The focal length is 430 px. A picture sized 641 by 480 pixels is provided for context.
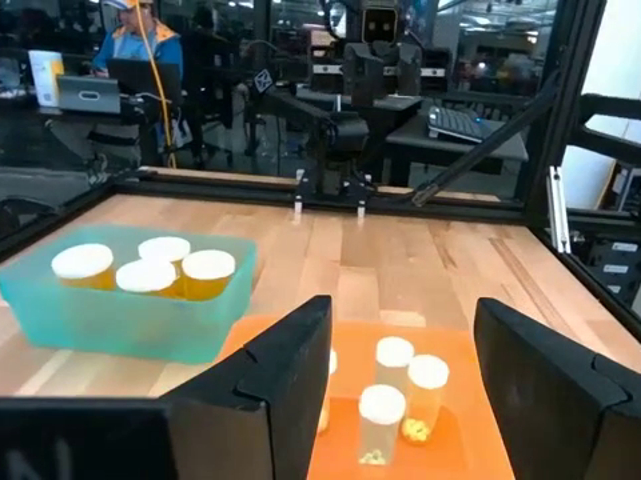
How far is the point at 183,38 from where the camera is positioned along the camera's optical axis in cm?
315.1

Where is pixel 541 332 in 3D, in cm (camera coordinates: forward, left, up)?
(7.8, -4.2, -1.8)

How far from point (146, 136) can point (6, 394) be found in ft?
7.184

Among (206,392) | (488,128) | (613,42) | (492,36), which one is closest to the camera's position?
(206,392)

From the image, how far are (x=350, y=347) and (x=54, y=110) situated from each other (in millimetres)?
2143

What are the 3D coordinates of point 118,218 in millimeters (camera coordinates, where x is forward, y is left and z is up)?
(685, 303, 33)

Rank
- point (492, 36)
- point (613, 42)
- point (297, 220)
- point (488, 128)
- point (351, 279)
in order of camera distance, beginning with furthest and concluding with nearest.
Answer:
point (492, 36) → point (613, 42) → point (488, 128) → point (297, 220) → point (351, 279)

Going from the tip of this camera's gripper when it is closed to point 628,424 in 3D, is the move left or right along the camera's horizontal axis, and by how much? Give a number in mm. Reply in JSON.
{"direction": "right", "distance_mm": 17}

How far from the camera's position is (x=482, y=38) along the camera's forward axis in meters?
3.009

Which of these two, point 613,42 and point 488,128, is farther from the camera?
point 613,42

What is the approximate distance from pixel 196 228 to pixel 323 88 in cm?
27.6

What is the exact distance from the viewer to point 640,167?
74.0 centimetres

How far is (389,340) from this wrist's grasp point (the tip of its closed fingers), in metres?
0.219

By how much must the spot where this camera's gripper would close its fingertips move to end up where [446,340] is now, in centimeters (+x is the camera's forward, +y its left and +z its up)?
(21.3, -7.5, -5.7)

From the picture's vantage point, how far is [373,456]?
279mm

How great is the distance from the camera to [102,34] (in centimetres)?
298.4

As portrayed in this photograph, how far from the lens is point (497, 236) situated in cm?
70.3

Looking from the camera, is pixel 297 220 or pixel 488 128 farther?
pixel 488 128

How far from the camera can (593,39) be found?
2.017 ft

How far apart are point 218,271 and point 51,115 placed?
1972 millimetres

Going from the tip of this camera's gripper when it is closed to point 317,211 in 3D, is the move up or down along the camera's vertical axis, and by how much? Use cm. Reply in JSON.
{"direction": "up", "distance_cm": 7.0}

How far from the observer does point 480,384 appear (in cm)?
31.4

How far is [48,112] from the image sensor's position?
6.492 feet

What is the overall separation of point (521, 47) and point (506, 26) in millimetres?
186

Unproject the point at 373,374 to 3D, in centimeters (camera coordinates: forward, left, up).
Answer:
(33.6, -4.2, -10.6)

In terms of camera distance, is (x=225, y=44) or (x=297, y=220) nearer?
(x=297, y=220)

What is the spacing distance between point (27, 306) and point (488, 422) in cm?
38.3
